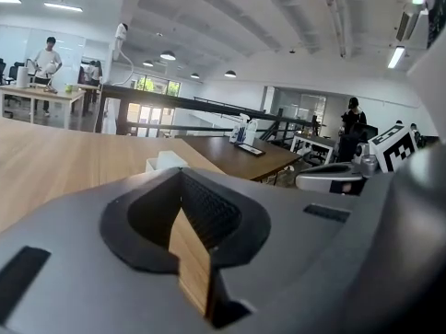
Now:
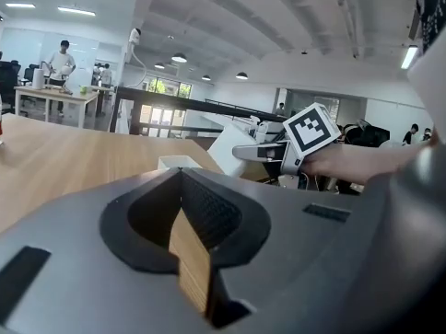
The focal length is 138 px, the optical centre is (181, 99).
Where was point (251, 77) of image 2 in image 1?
[239, 75]
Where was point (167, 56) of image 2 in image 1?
[155, 54]
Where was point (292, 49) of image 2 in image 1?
[280, 48]
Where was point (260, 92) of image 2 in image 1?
[248, 90]
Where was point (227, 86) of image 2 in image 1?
[215, 84]
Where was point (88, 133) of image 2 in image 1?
[73, 134]
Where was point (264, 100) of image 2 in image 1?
[251, 98]
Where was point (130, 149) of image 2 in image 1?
[117, 150]
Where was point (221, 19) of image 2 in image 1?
[210, 17]
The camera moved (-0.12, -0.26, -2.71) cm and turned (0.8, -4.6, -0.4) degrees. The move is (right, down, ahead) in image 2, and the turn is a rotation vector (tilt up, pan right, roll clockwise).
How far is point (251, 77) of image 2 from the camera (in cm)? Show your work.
In image 1: (239, 75)
Lens distortion: too large to triangulate
Estimated depth ≈ 547.0 cm
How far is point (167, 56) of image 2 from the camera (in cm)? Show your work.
In image 1: (155, 54)
Lens distortion: small
With the camera's turn undone = (155, 54) rotated by (-0.8, 4.6, 0.4) degrees = (167, 56)
Disparity in x = 167 − 167 = 0 px, too small to triangulate
Estimated depth ≈ 600.7 cm
